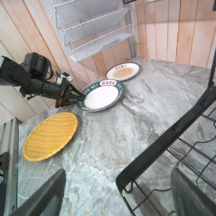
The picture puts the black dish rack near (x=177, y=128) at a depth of nine inches.
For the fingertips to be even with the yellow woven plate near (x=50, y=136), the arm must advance ten inches.
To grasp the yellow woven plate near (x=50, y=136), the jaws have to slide left.
